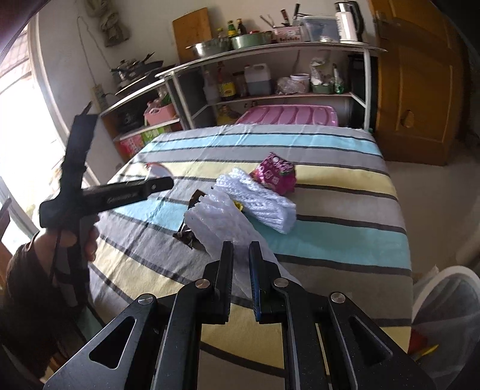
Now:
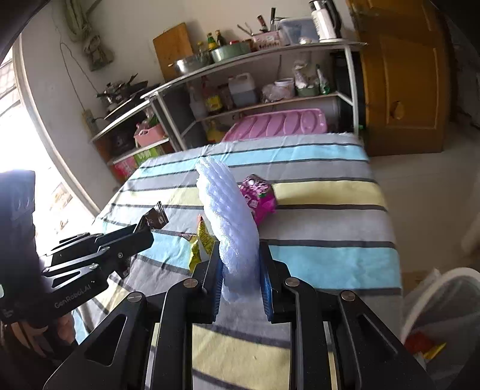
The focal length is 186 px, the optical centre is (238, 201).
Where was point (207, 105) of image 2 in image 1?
[221, 91]
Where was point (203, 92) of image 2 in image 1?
[218, 78]
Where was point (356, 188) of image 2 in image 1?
[371, 178]
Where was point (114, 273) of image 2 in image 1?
[120, 241]
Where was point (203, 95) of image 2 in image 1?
[218, 80]
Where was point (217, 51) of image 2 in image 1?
[237, 38]
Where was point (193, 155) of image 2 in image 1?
[210, 133]
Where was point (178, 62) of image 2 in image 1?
[197, 45]
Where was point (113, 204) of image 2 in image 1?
[122, 175]
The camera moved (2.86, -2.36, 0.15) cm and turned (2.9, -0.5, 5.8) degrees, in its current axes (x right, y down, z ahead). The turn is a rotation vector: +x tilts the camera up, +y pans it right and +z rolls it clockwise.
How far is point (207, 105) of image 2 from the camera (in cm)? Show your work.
Match in image 1: (221, 91)
Lens distortion: too large to triangulate
Depth by eye ~ 109.5 cm
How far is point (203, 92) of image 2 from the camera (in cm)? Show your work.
Match in image 1: (218, 78)
Lens distortion: too large to triangulate
Depth by eye ~ 103.0 cm
